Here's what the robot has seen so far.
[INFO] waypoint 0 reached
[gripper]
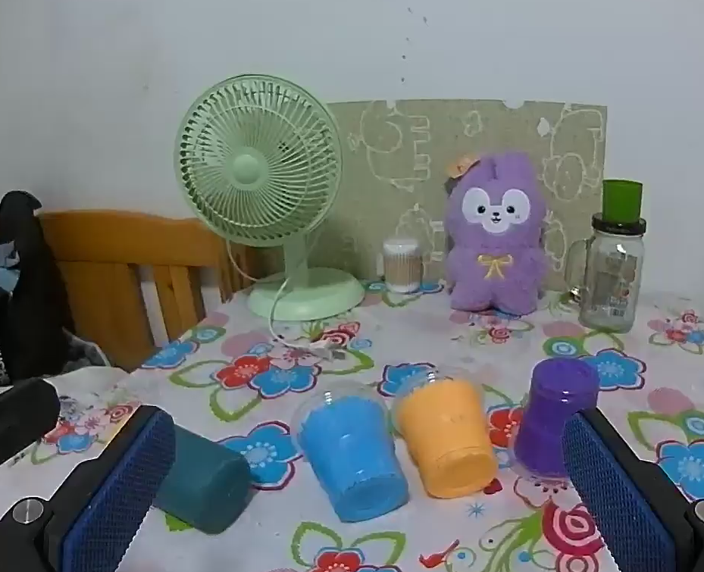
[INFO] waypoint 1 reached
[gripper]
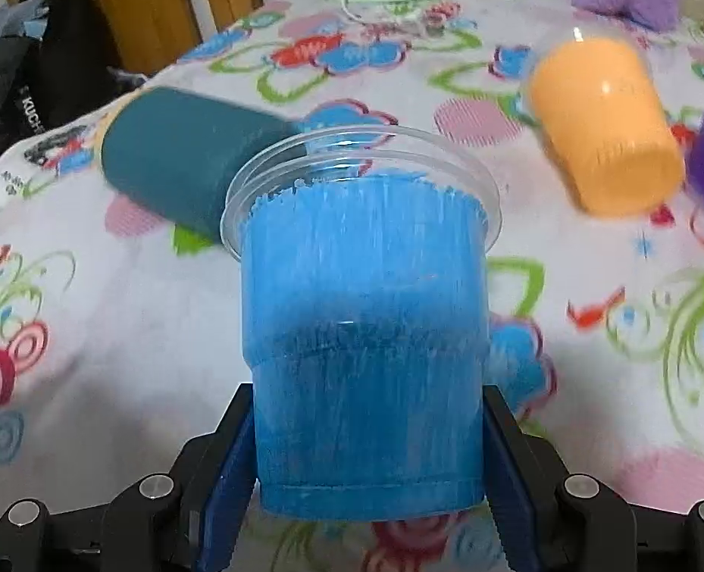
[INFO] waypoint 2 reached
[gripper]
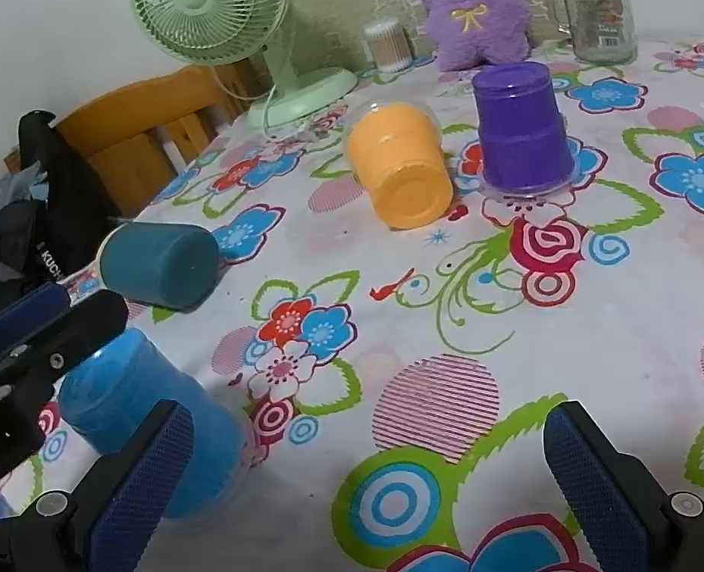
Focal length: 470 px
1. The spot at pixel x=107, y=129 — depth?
90.4 cm
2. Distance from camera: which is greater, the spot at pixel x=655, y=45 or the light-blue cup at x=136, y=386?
the spot at pixel x=655, y=45
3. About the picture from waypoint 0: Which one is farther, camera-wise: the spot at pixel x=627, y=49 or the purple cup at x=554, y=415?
the spot at pixel x=627, y=49
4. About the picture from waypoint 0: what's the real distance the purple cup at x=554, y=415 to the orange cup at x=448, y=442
8.0 cm
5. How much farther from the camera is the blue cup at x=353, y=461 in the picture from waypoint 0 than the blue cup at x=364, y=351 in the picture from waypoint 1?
20.3 cm
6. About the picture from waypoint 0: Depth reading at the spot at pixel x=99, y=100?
80.7 cm
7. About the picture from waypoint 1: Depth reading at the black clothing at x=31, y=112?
68.9 cm
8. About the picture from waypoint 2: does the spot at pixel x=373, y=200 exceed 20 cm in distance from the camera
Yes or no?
yes
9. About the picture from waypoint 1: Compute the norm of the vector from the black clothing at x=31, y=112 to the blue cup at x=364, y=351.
92.3 cm
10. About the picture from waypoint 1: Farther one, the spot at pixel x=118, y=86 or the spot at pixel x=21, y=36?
the spot at pixel x=118, y=86
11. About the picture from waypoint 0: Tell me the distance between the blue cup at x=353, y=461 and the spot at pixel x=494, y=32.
59.2 cm
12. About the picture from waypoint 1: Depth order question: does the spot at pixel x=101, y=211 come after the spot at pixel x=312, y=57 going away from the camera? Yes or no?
no
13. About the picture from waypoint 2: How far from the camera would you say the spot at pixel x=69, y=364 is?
13.5 cm
